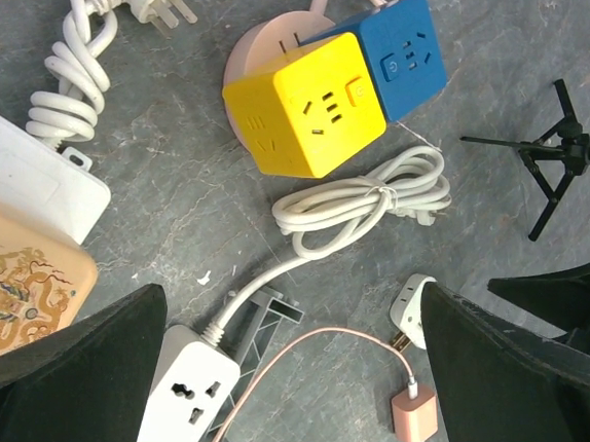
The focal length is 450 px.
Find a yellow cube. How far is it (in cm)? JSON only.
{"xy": [303, 107], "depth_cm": 22.4}
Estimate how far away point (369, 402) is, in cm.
41.4
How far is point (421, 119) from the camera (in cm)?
39.8
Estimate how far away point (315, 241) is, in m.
0.350
